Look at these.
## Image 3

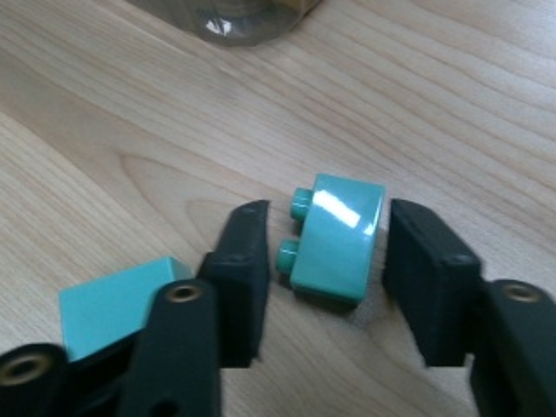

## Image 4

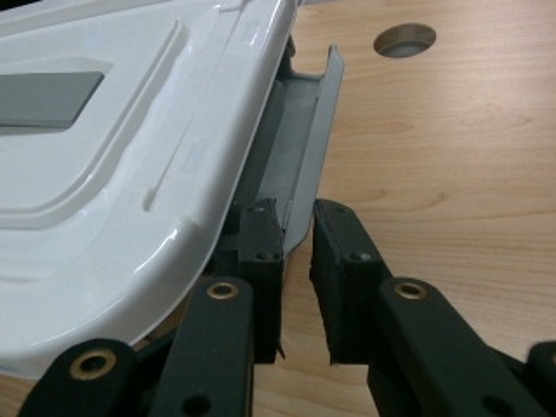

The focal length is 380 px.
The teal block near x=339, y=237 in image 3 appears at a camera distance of 100 mm.
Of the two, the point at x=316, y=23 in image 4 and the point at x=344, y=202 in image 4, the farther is the point at x=316, y=23 in image 4.
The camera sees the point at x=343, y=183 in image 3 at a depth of 96 mm.
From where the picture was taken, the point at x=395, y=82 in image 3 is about 130 mm away.
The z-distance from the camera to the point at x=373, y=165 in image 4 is 249 mm.
